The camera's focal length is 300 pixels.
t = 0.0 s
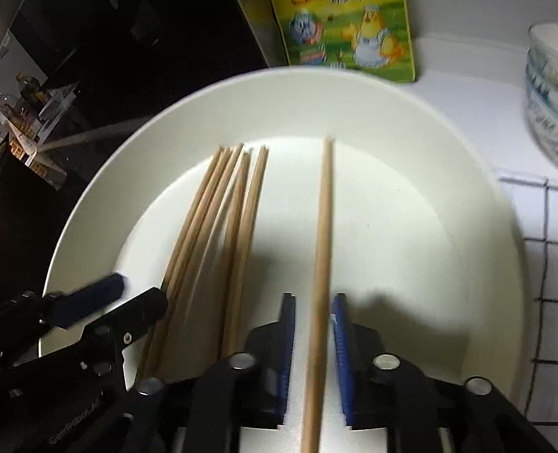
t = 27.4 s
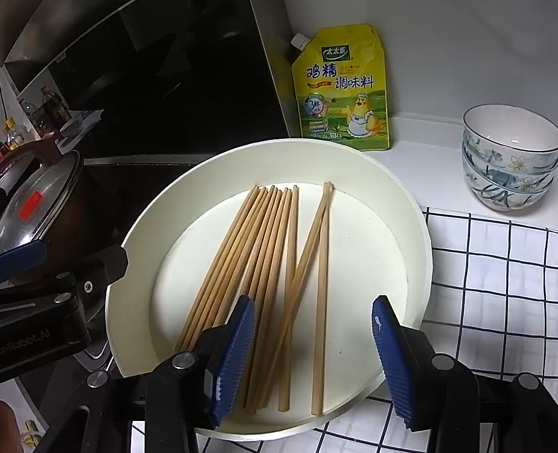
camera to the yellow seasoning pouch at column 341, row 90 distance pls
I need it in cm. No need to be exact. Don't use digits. thirty-six centimetres
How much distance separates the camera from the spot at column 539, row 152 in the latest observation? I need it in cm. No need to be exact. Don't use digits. eighteen centimetres
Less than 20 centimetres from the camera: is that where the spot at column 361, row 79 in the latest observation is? no
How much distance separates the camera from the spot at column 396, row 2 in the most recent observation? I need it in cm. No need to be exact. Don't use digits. twenty-six centimetres
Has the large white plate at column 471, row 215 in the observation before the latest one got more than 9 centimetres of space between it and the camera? yes
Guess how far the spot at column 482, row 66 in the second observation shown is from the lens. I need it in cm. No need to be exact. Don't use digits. twenty-six centimetres
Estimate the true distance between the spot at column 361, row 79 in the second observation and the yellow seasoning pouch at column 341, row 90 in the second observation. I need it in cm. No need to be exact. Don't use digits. three centimetres
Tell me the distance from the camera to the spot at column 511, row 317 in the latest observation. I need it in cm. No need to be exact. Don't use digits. twenty-one centimetres
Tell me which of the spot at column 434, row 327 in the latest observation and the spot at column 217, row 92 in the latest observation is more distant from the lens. the spot at column 217, row 92 in the latest observation
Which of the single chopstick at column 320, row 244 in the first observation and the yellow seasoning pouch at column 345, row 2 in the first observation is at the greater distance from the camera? the yellow seasoning pouch
